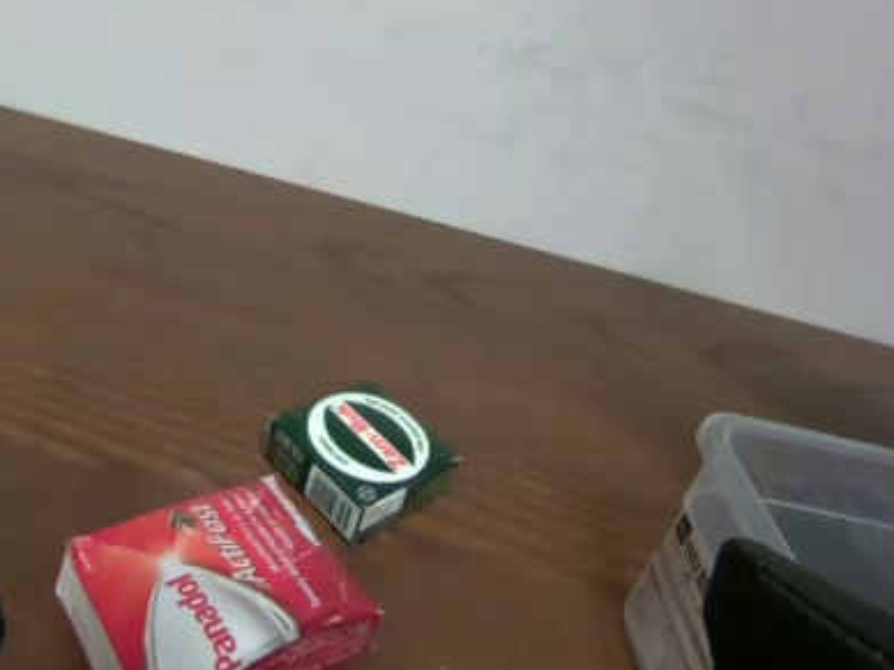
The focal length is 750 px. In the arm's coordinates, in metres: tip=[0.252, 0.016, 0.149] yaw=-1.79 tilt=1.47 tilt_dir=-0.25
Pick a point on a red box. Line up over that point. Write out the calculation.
Red box: pixel (220, 606)
Where the gripper would land: below the image
Offset right in the image ≈ -0.005 m
Offset up in the image ≈ 0.086 m
Image right, in the arm's axes = (cos(yaw), sin(yaw)) = (cos(-1.79), sin(-1.79)) = (-0.217, -0.976)
Image up, in the arm's axes = (-sin(yaw), cos(yaw)) = (0.976, -0.217)
Move = offset right · image right + offset up · image up = -0.005 · (-0.217, -0.976) + 0.086 · (0.976, -0.217) = (0.085, -0.014) m
Goal = tip + move = (0.252, 0.016) + (0.085, -0.014) = (0.337, 0.002) m
Length of the move = √(0.085² + (-0.014)²) = 0.086 m
Lined up before moving (within 0.02 m)? 0.086 ≥ 0.02, so no
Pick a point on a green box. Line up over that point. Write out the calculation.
Green box: pixel (358, 454)
Where the gripper would land: below the image
Offset right in the image ≈ 0.045 m
Offset up in the image ≈ 0.180 m
Image right, in the arm's axes = (cos(yaw), sin(yaw)) = (cos(-1.79), sin(-1.79)) = (-0.217, -0.976)
Image up, in the arm's axes = (-sin(yaw), cos(yaw)) = (0.976, -0.217)
Move = offset right · image right + offset up · image up = 0.045 · (-0.217, -0.976) + 0.180 · (0.976, -0.217) = (0.166, -0.083) m
Goal = tip + move = (0.252, 0.016) + (0.166, -0.083) = (0.418, -0.067) m
Length of the move = √(0.166² + (-0.083)²) = 0.186 m
Lined up before moving (within 0.02 m)? 0.186 ≥ 0.02, so no
